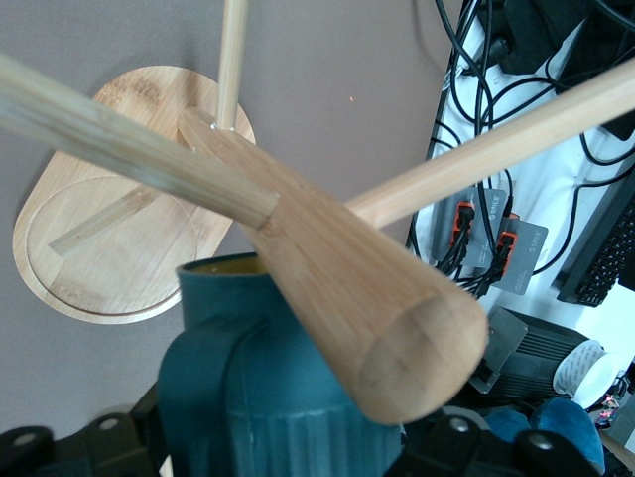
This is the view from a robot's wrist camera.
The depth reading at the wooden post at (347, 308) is 6 cm.
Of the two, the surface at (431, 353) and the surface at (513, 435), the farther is the surface at (513, 435).
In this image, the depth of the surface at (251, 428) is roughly 10 cm.
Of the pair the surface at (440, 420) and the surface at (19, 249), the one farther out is the surface at (19, 249).
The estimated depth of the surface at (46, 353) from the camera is 32 cm.
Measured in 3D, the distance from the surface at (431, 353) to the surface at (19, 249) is 33 cm.
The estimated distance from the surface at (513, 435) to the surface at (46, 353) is 54 cm.
